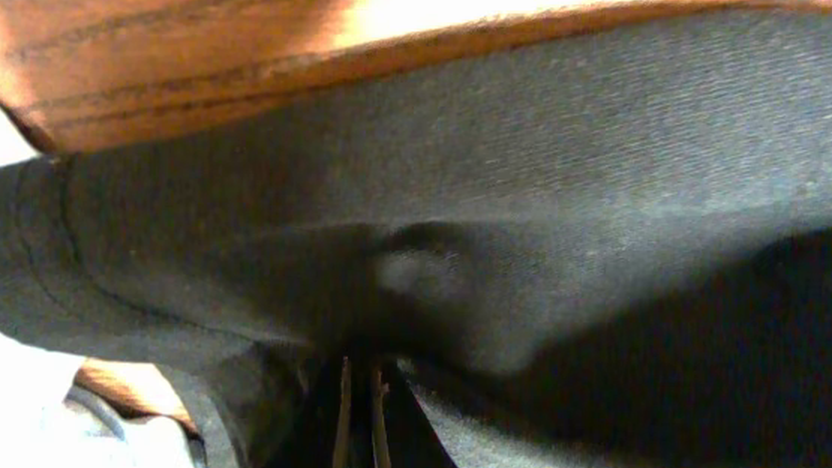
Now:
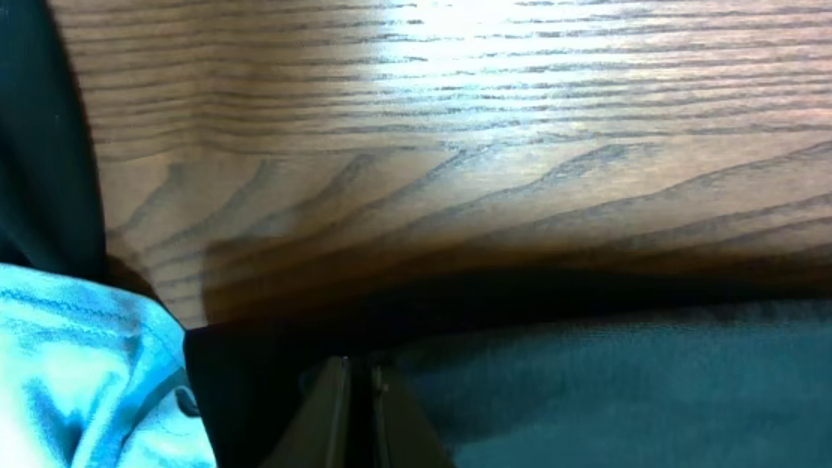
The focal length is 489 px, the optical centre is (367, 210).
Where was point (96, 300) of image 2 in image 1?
out of view
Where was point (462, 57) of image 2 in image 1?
out of view
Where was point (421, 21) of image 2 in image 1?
out of view
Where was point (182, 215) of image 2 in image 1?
out of view
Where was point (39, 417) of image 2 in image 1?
out of view
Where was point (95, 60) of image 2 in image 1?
out of view
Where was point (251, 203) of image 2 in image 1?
out of view
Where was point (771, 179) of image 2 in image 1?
out of view
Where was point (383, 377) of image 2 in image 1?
on the gripper
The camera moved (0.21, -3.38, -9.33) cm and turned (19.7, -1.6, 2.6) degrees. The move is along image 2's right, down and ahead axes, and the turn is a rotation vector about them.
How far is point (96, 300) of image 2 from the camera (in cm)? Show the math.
Same point in image 1: out of view, so can't triangulate
Estimated depth ~ 15.8 cm
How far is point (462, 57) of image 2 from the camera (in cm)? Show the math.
Same point in image 1: out of view, so can't triangulate
Estimated depth ~ 15.1 cm
